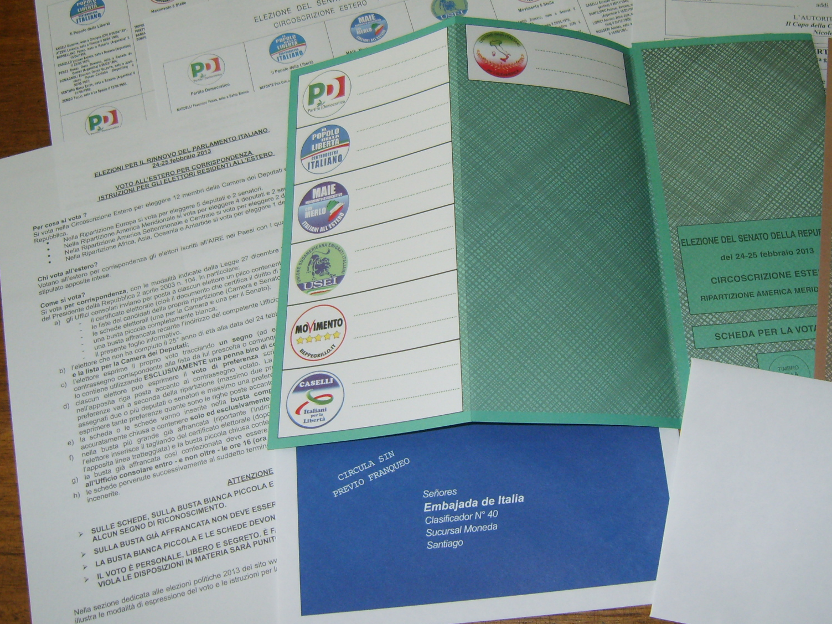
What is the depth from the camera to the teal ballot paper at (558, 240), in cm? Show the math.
Edge pixels: (286, 225), (820, 225)
Real size across the line of sight ≈ 27.5 cm
Size in the image = 820 − 286 = 534 px
Focal length ≈ 1150 px
Distance from the camera = focal length × real size / size in the image = 1150 × 27.5 / 534 = 59.2 cm
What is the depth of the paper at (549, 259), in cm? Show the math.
Edge pixels: (287, 230), (822, 230)
Real size across the line of sight ≈ 27.5 cm
Size in the image = 822 − 287 = 535 px
Distance from the camera = focal length × real size / size in the image = 1150 × 27.5 / 535 = 59.1 cm
